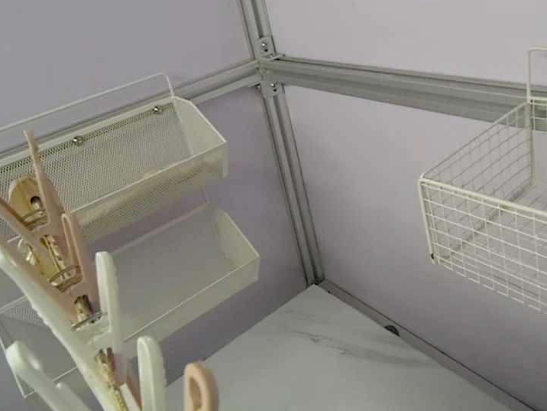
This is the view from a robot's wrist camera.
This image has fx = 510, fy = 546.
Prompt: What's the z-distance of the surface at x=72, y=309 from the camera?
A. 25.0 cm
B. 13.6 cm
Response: A

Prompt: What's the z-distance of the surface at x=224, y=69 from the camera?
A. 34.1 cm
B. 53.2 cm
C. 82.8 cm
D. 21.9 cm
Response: C

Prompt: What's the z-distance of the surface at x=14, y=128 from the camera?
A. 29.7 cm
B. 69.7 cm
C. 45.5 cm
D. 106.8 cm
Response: B

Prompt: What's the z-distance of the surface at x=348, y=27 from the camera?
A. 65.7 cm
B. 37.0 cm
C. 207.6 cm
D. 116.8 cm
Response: A

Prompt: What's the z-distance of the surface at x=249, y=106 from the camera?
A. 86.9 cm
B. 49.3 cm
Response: A

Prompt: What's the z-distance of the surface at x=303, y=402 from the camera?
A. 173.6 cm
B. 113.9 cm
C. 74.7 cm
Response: C

